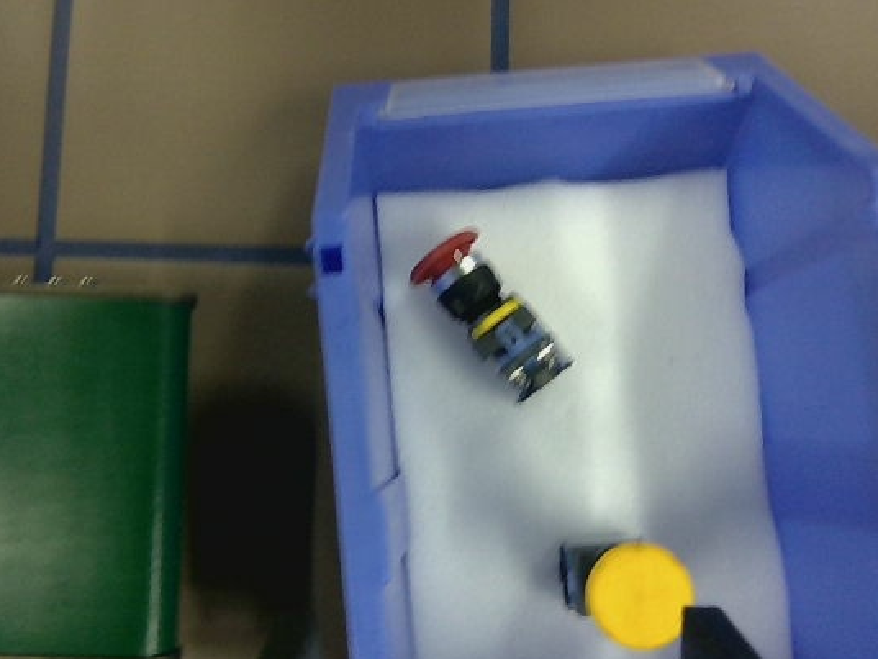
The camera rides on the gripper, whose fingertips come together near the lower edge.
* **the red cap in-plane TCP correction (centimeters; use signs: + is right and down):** (-1.1, -8.6)
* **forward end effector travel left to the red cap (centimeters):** 21.2
